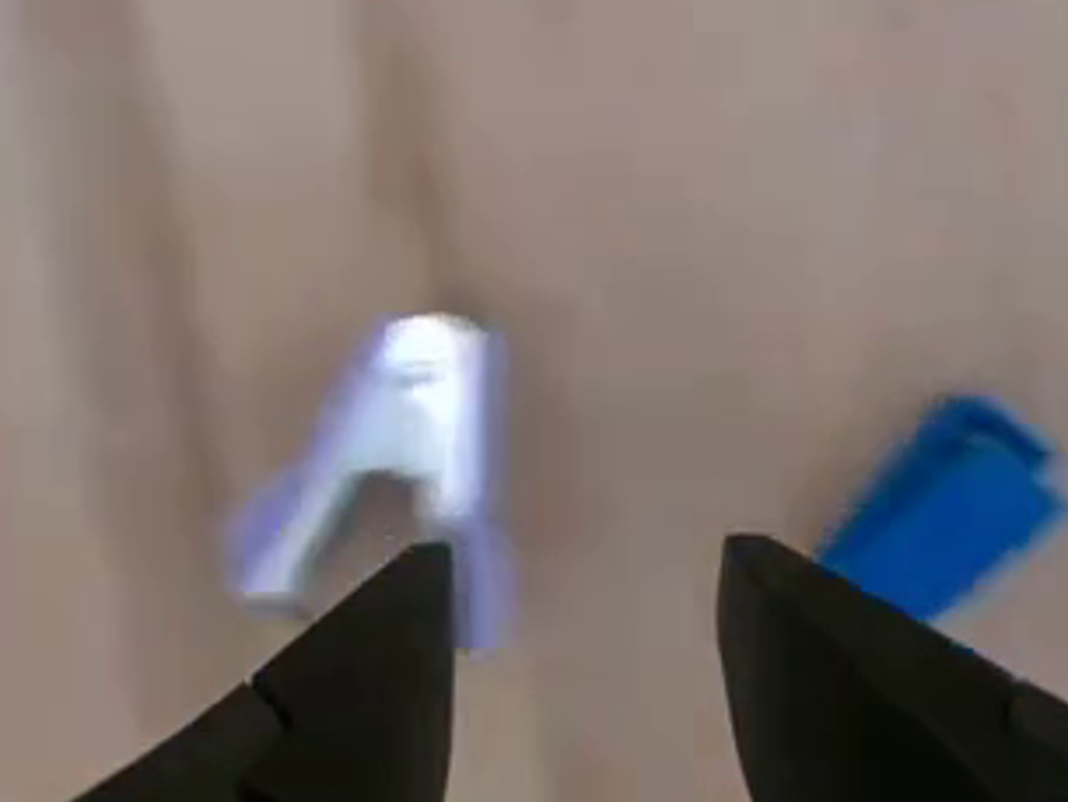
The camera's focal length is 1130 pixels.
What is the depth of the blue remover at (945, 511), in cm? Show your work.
Actual size ≈ 2.5 cm
Opposite edges: (886, 459), (1003, 563)
Apparent size = √((1003 − 886)² + (563 − 459)²) = 157 px
Distance from the camera = focal length × actual size / apparent size = 1130 × 2.5 / 157 = 18.0 cm
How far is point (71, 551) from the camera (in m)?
0.208
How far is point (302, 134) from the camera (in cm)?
19.7
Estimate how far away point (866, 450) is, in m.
0.191
